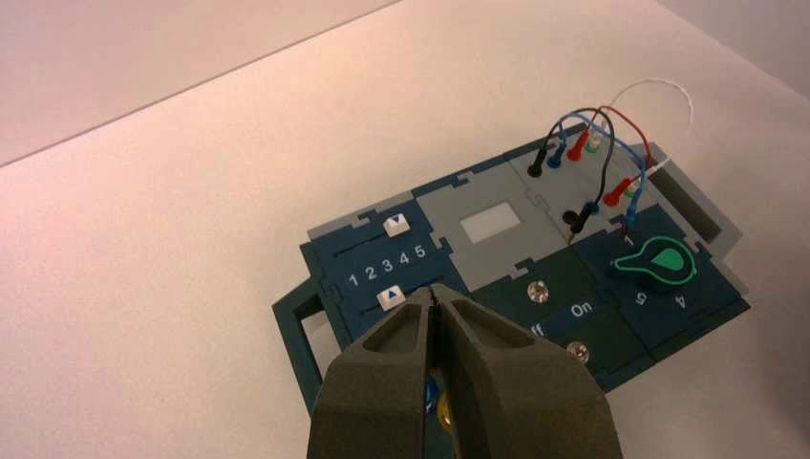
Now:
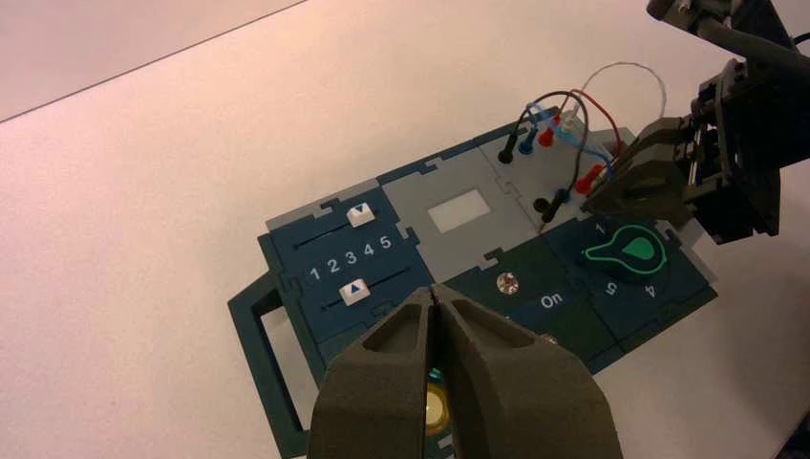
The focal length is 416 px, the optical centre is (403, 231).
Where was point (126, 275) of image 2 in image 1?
[175, 281]
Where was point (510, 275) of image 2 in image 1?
[541, 284]
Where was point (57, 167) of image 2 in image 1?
[114, 181]
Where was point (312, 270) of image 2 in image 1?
[351, 276]
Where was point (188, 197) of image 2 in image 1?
[232, 209]
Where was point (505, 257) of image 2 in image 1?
[535, 267]
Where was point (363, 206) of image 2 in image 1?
[399, 216]
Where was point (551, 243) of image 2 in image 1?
[580, 253]
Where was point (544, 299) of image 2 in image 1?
[574, 308]
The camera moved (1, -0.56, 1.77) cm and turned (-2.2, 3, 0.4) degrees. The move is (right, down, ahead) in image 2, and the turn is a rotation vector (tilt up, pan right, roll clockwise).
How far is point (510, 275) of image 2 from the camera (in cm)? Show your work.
Match in image 1: (541, 284)
Lens distortion: small
With the camera's turn undone = (541, 284) rotated by (2.2, -3, -0.4) degrees = (517, 266)
Disparity in y = 266 - 275 = -9 px, too small to triangulate
Estimated depth ~ 32.7 cm
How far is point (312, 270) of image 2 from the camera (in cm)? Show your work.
Match in image 1: (351, 276)
Lens distortion: small
With the camera's turn undone = (351, 276) rotated by (2.2, -3, -0.4) degrees = (329, 261)
Disparity in x = 329 - 312 = 17 px
Pixels from centre = 329 - 403 = -74 px
Depth = (focal length * move right - pixels from centre * move ahead) / disparity = (416 * 1 - (-74) * 1.77) / 17 = (416 - (-130.98)) / 17 = 546.98 / 17 = 32.2 cm
